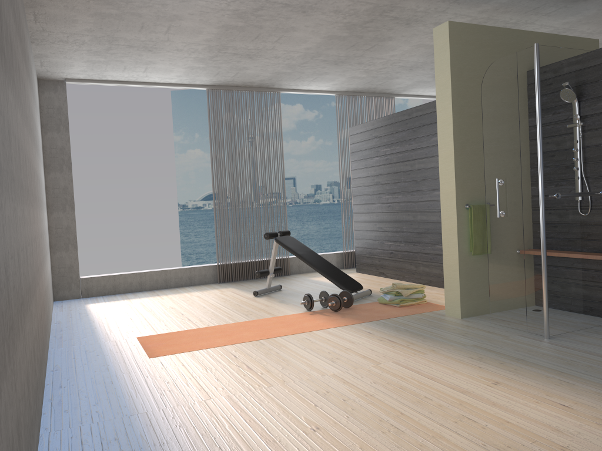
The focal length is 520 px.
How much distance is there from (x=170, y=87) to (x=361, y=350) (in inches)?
192

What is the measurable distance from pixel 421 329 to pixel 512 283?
0.78 m

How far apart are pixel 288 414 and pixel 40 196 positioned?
331 centimetres

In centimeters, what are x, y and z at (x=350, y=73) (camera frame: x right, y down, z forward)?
(66, -203, 695)

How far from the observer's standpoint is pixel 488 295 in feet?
15.0

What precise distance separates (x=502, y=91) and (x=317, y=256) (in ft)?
9.20

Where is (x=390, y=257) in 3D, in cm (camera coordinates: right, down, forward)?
(118, 42, 691)

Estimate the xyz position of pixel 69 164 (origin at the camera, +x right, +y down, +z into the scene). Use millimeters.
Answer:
(-2927, -770, 6597)

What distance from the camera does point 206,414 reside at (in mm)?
2658

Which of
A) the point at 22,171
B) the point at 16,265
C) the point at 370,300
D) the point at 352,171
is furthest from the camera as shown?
the point at 352,171

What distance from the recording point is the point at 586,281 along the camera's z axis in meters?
3.85

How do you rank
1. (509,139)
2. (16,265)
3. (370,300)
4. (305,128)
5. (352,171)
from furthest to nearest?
(305,128)
(352,171)
(370,300)
(509,139)
(16,265)

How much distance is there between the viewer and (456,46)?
4.39 metres

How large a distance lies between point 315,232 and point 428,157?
31.0 metres

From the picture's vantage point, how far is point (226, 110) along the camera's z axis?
740 cm

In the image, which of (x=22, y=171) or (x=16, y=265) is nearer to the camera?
(x=16, y=265)

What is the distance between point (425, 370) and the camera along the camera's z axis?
3165mm

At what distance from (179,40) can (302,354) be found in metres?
3.44

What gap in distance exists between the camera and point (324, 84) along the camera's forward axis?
751cm

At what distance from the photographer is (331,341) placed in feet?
12.9

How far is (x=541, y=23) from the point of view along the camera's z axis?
5.34m

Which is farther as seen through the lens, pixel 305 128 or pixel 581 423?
pixel 305 128

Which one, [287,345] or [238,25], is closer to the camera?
[287,345]
